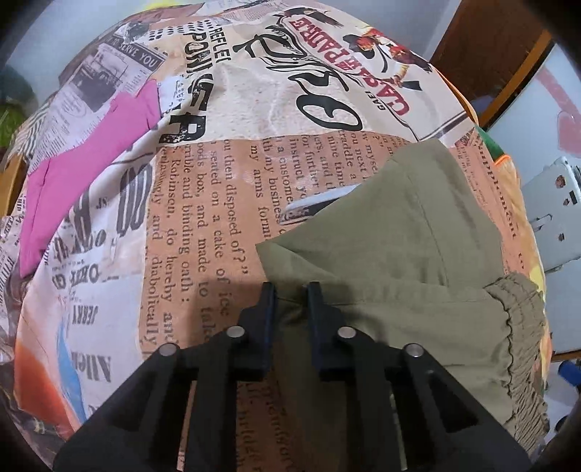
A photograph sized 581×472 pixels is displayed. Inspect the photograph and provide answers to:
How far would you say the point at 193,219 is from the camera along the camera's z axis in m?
0.140

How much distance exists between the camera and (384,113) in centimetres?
20.1

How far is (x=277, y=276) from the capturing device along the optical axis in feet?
0.402

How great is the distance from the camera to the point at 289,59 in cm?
23.7

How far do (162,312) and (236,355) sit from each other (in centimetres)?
6.1

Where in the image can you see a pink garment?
[83,160]

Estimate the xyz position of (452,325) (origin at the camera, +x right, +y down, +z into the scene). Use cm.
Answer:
(10.4, 5.9, 10.7)

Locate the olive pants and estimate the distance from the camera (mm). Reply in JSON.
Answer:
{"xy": [417, 232], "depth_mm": 130}

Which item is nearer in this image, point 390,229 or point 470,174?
point 390,229

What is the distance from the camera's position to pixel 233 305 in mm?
112

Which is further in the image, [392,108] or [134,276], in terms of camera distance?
[392,108]

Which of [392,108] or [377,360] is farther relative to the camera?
[392,108]

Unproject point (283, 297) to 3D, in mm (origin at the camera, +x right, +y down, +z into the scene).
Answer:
(-4, 34, 117)

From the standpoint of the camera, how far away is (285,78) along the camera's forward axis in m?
0.178

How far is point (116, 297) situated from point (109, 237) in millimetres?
49

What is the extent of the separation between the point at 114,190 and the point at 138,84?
0.241 meters

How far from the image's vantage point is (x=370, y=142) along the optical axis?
0.180 meters

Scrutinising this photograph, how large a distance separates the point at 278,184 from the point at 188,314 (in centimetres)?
11.0

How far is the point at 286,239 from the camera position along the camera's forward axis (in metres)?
0.133
